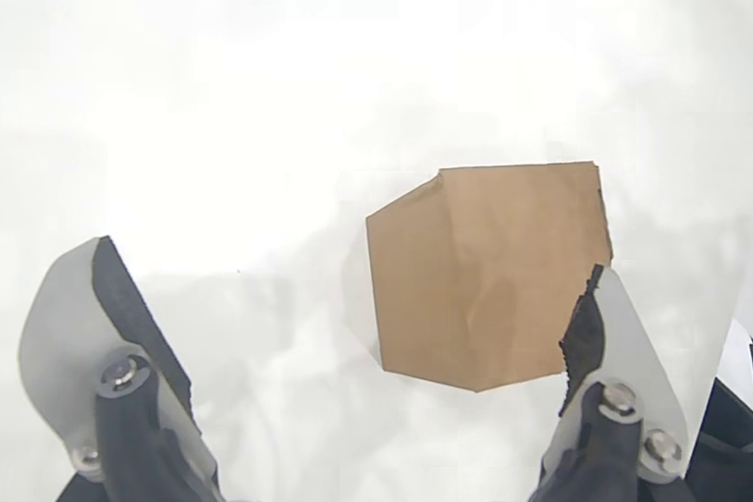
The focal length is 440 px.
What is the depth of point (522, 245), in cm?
16.9
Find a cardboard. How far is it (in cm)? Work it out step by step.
Position in the image: (483, 260)
Opposite edges: (480, 168), (505, 383)
Size in the image = sqrt((505 - 480)^2 + (383 - 168)^2) = 216 px
True size: about 8.0 cm
Distance from the camera = focal length * true size / size in the image = 440 * 8.0 / 216 = 16.3 cm
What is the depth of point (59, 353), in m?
0.075
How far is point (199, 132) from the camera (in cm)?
20.9
